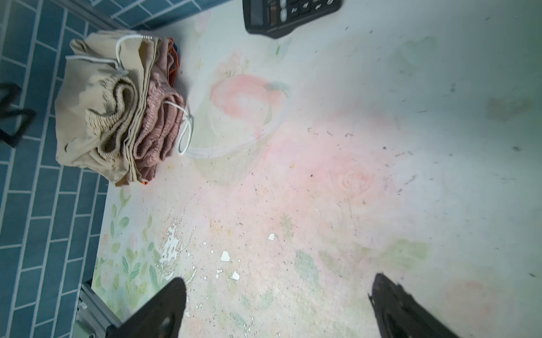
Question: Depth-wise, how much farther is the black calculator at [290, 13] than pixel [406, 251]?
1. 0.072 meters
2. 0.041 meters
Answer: 1

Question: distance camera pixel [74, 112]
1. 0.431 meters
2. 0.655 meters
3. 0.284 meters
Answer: 1

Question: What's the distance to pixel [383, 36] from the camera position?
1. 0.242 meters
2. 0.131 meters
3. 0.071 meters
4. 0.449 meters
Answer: 1

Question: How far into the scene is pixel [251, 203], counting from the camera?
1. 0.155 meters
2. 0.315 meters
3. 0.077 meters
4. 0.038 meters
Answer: 2

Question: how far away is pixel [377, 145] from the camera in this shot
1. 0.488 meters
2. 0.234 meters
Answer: 2

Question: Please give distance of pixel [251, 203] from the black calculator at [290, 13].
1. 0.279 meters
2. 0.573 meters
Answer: 1

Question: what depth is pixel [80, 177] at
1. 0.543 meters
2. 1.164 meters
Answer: 1

